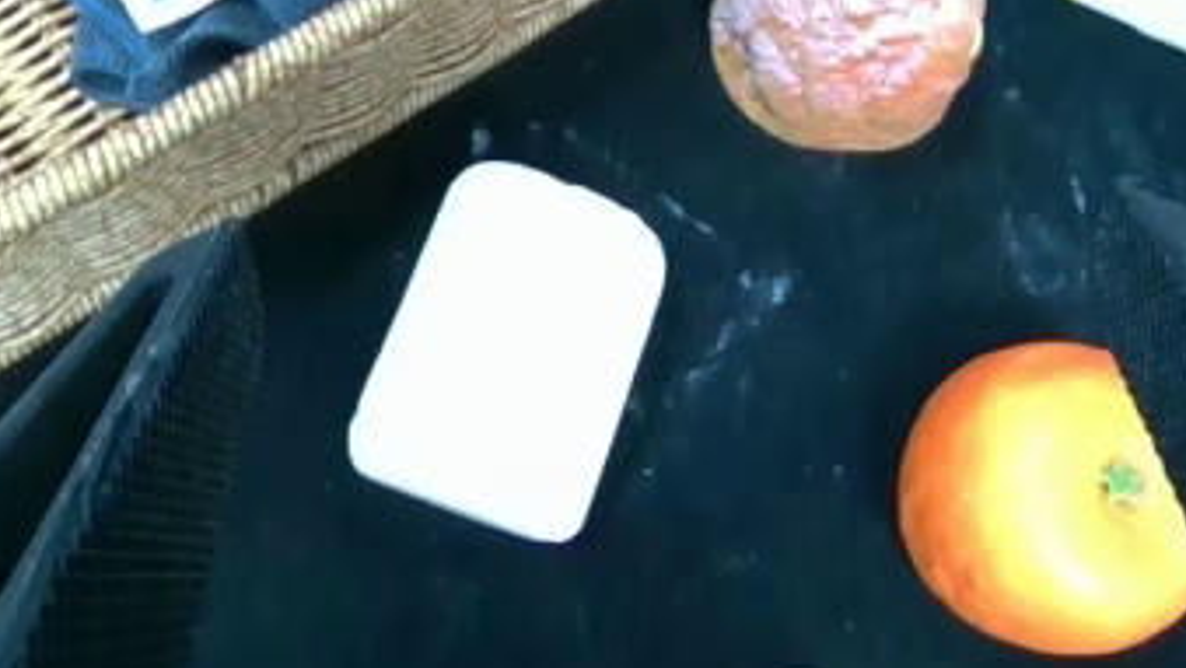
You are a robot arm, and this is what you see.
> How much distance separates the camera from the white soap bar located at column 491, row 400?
26.8 centimeters.
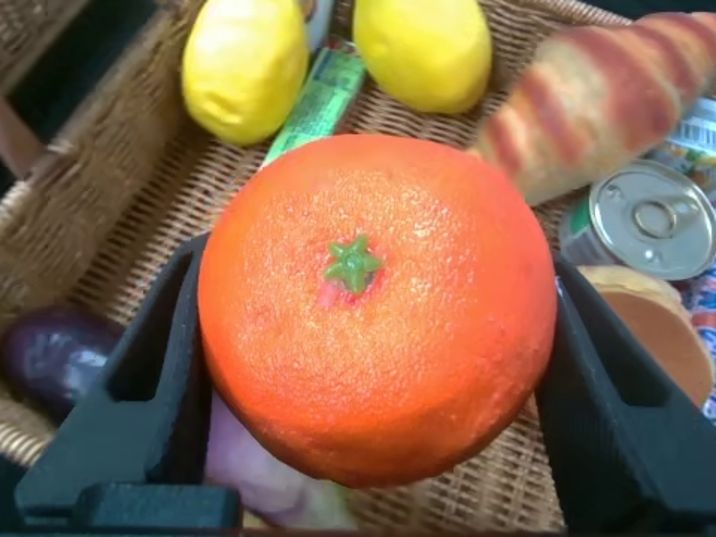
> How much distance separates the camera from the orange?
8.4 centimeters.
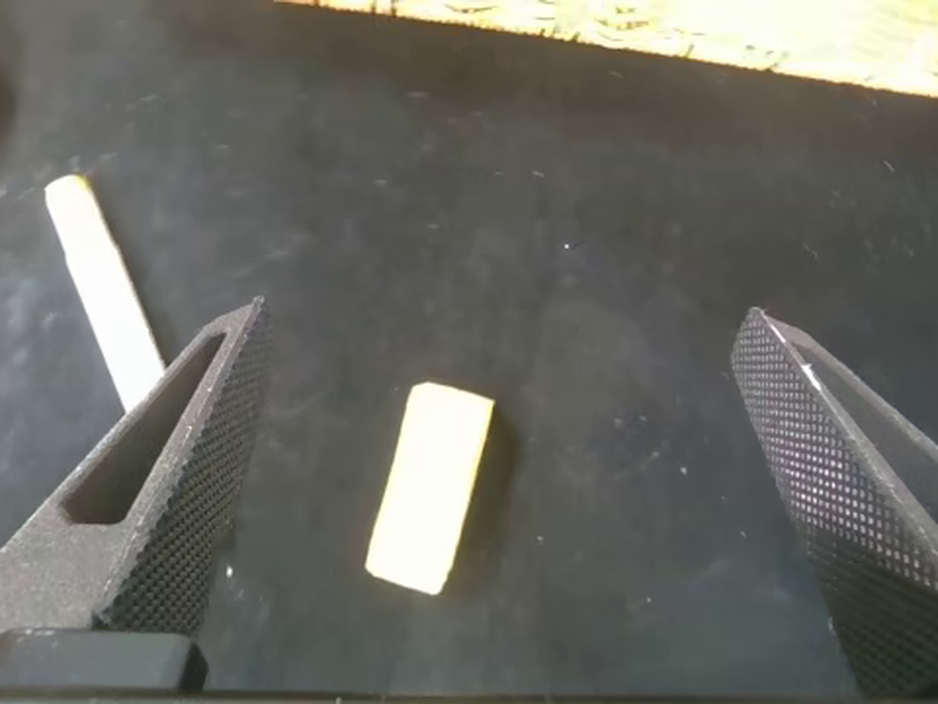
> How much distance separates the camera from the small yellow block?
20.8 centimeters.
